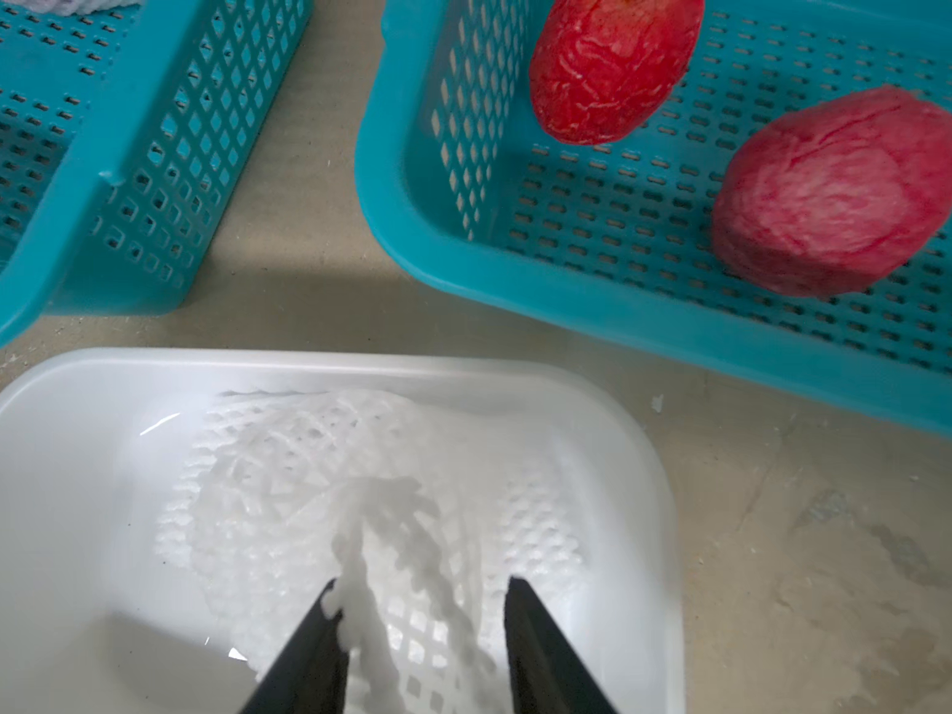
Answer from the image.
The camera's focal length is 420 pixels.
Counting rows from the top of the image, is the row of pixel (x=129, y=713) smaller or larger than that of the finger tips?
larger

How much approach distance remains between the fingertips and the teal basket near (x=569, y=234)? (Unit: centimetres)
about 15.6 centimetres

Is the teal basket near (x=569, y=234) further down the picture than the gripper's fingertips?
no

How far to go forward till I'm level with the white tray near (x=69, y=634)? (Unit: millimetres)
about 45 millimetres

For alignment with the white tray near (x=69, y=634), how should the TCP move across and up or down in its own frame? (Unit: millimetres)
left 150 millimetres, down 83 millimetres

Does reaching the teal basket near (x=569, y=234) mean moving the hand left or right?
right

